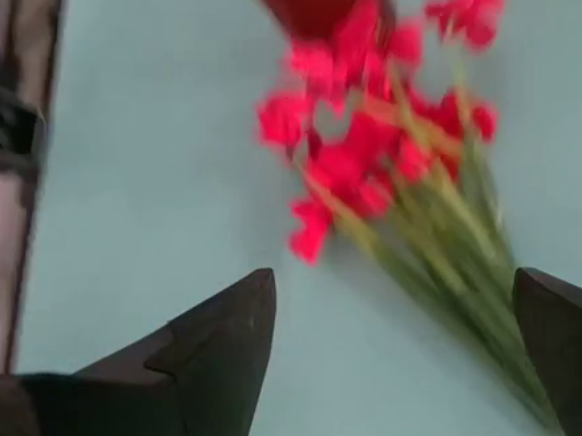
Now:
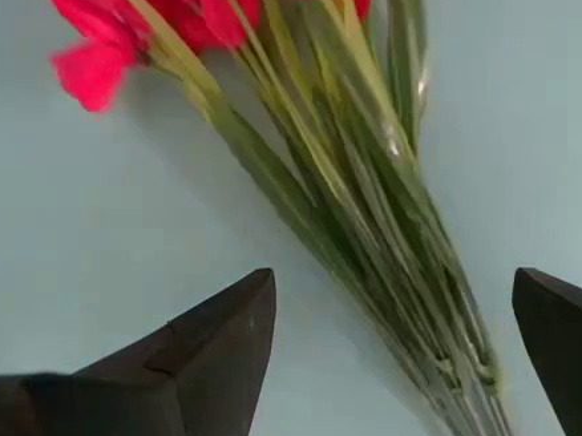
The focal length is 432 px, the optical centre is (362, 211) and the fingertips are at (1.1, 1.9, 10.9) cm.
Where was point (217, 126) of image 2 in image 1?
[378, 258]
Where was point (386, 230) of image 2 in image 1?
[498, 313]
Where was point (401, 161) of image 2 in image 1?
[496, 261]
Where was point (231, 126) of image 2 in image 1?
[387, 258]
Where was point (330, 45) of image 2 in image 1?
[442, 203]
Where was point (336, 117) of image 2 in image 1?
[448, 240]
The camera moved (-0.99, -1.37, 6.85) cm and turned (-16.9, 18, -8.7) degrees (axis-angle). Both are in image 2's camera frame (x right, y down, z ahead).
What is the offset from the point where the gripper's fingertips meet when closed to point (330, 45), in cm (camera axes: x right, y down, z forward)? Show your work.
Same point in image 1: (442, 203)
Lens distortion: small
Corrected for the turn = (442, 203) rotated by (16.9, -18, 8.7) degrees = (316, 73)
Shift in y = 73 - 45 = 28 px
Pixels from centre = 73 - 211 = -138 px
Depth = (focal length * move down - pixels from centre * move ahead) / shift = (432 * (-1.37) - (-138) * 6.85) / 28 = (-591.84 - (-945.3)) / 28 = 353.46 / 28 = 12.6 cm
Right of the camera = (x - centre x) * depth / focal length = (330 - 362) * 12.6 / 432 = -0.9 cm
Down from the camera = (y - centre y) * depth / focal length = (45 - 211) * 12.6 / 432 = -4.8 cm
From the fingertips = (right, down, depth) - fingertips = (-0.9, -4.8, 12.6) - (1.1, 1.9, 10.9) = (-2.0, -6.7, 1.7) cm
Between the fingers? no
